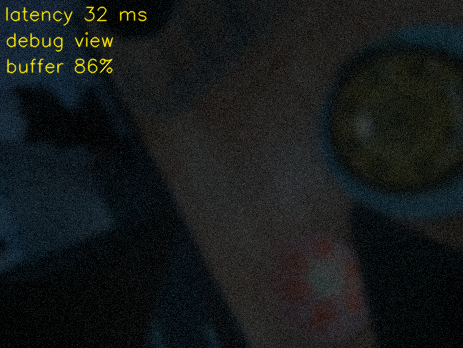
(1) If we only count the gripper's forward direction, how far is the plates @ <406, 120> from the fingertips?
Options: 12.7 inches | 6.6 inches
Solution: 6.6 inches
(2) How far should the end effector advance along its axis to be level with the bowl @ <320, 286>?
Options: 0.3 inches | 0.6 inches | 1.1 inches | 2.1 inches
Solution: 2.1 inches
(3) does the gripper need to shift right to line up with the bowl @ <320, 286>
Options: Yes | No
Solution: Yes
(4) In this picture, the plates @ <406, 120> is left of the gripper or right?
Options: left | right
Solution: right
